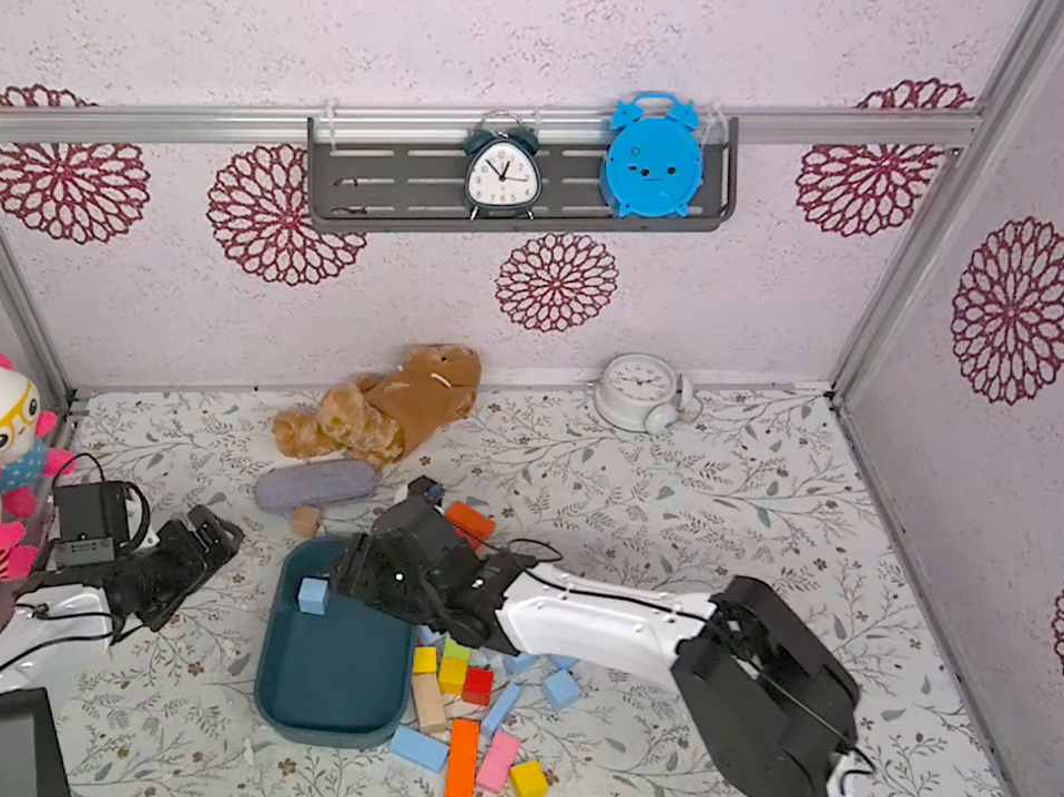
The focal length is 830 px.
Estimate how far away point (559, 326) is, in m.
1.218
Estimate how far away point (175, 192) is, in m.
1.032
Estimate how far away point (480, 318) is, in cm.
119.7
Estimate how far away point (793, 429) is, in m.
1.200
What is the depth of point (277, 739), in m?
0.894
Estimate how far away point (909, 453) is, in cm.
113.6
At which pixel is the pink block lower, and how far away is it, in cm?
(505, 749), 88.8 cm
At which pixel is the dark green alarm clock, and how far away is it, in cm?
(502, 169), 91.8 cm
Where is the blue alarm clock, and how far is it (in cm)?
(654, 162), 91.6 cm
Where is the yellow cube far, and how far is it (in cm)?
(530, 784), 85.6 cm
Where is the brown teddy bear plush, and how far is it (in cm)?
(383, 416), 107.8 cm
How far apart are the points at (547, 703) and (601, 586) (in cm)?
34.1
